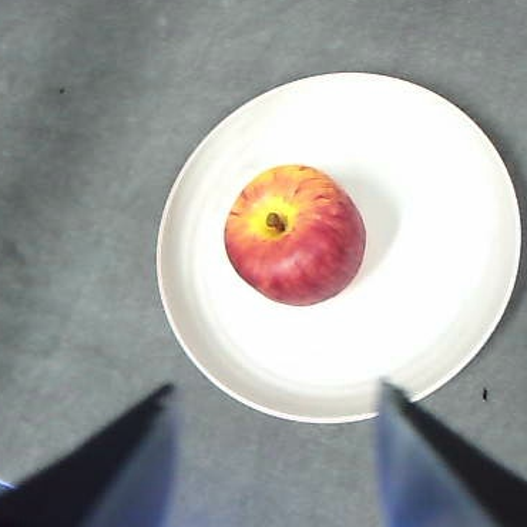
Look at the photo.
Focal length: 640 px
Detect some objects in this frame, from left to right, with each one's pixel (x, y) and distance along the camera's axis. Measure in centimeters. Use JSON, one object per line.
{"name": "red apple", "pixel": [292, 232], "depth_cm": 31.5}
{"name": "white plate", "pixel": [436, 200], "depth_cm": 36.7}

